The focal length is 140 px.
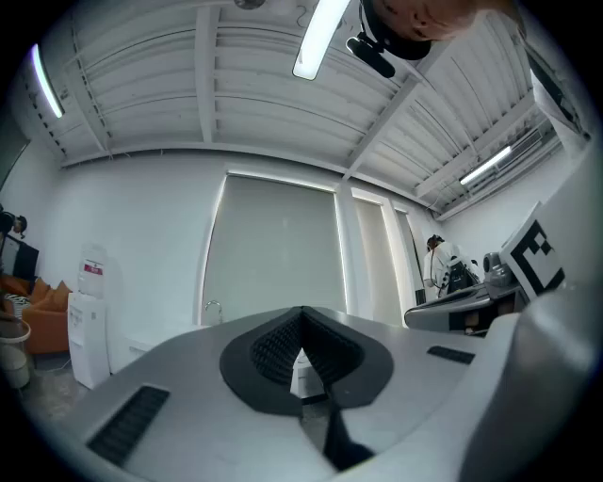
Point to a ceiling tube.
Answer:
(317,38)

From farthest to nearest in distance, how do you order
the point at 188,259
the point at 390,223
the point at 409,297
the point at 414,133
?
the point at 390,223, the point at 409,297, the point at 414,133, the point at 188,259

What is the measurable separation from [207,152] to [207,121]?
0.467m

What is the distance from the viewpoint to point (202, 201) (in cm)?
125.6

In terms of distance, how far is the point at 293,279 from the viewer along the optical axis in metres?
1.459

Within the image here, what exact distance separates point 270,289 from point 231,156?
66.42 inches

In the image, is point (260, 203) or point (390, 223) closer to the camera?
point (260, 203)

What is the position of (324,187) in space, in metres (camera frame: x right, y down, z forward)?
(0.333, -0.786, 2.007)

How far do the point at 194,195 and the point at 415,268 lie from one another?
3567mm

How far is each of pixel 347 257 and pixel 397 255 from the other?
102.7 cm

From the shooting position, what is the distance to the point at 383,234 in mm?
2157

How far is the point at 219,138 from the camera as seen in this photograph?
4.459 ft

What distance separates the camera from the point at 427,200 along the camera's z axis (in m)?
2.496

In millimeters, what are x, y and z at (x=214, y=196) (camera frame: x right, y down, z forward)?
(-919, -470, 1319)

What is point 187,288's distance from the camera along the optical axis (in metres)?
0.972

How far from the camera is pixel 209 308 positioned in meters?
1.097

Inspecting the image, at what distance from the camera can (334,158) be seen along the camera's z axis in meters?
1.843

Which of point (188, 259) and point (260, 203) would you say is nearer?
point (188, 259)
